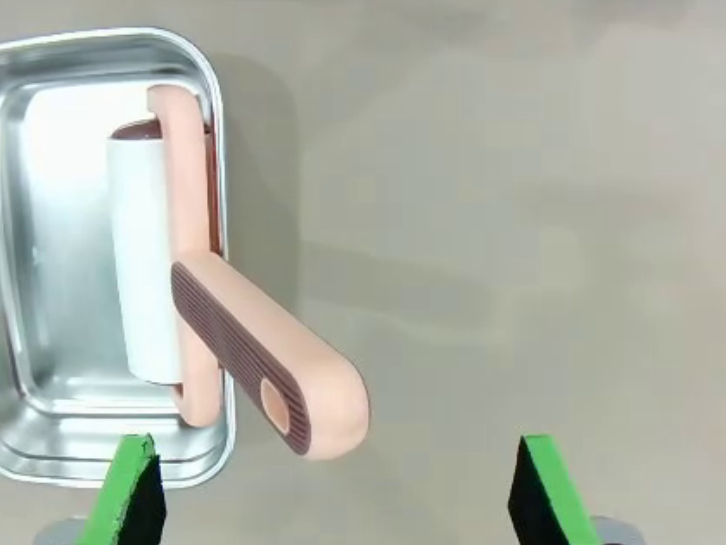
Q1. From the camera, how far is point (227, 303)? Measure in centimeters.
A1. approx. 16.9cm

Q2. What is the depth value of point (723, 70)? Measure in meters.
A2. approx. 0.283m

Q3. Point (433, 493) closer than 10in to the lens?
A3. nope

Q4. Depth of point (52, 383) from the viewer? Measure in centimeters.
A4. approx. 28.3cm

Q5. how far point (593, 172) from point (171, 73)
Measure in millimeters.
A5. approx. 201mm

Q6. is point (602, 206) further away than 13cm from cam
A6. yep

